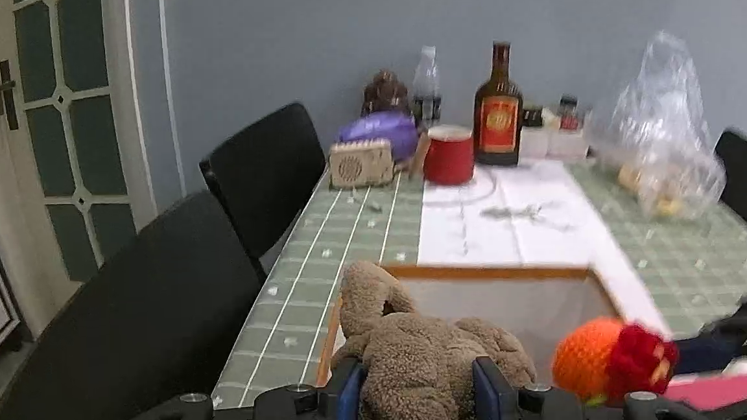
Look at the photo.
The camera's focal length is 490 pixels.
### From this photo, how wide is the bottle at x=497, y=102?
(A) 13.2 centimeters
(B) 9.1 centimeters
B

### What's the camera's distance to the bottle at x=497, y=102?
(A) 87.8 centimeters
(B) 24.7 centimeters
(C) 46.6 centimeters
A

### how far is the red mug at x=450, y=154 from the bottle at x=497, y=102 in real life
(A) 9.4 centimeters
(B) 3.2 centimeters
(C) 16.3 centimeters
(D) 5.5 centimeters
C

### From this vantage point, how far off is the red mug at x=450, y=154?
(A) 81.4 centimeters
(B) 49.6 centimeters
A

